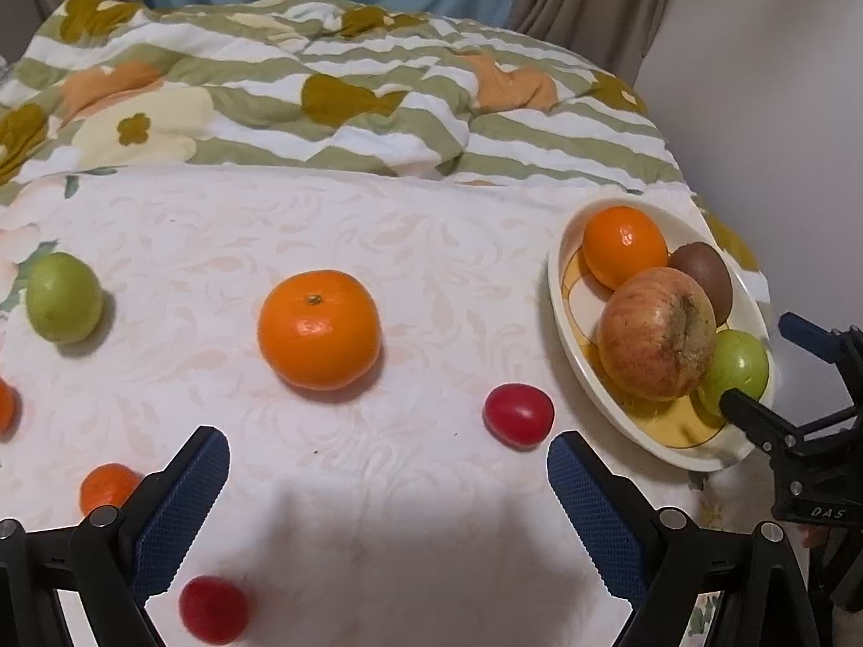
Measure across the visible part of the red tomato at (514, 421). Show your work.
Real size ~ 3.1 cm
Edge pixels: (503, 444), (532, 386)
Size in the image = sqrt((532 - 503)**2 + (444 - 386)**2) = 65 px
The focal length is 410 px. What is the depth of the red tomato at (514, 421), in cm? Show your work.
Depth = focal length * real size / size in the image = 410 * 3.1 / 65 = 19.6 cm
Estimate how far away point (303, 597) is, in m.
0.148
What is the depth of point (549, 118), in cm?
69.6
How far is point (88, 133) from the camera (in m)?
0.515
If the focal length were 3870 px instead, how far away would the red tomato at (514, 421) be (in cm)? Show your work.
Depth = focal length * real size / size in the image = 3870 * 3.1 / 65 = 184.6 cm
